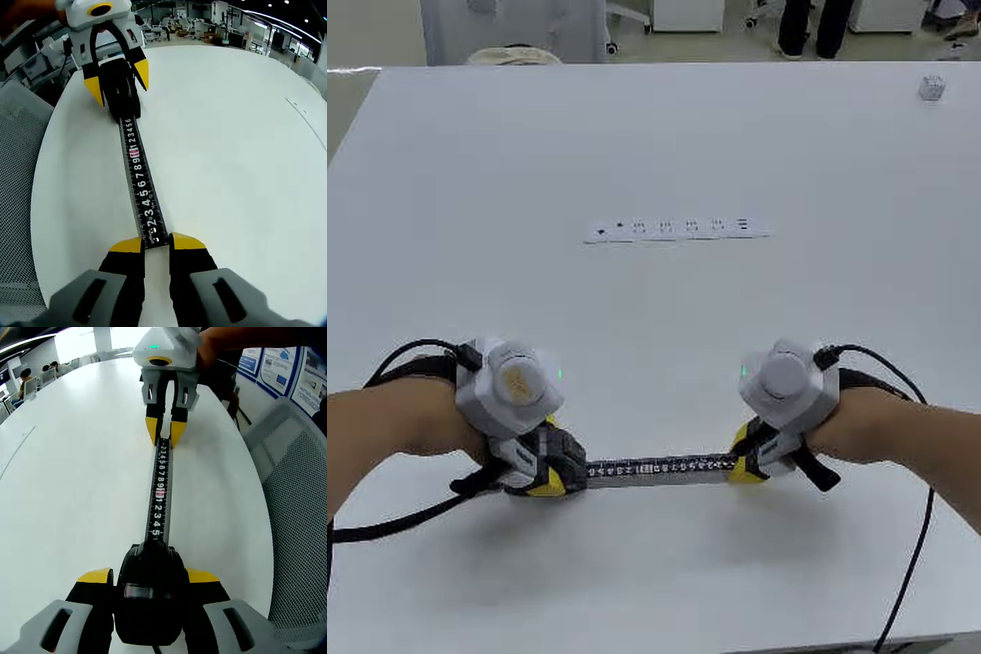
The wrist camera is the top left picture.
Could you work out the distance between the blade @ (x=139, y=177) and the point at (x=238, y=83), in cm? 30.9 centimetres or so.
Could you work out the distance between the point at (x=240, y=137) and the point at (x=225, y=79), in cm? 18.8 centimetres or so.
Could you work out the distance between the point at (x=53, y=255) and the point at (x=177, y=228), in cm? 15.4 centimetres or so.
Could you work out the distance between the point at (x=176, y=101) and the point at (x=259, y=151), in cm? 15.2 centimetres or so.
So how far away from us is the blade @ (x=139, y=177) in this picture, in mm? The depth is 147 millimetres.
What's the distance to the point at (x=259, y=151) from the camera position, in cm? Its depth is about 16.8 centimetres.
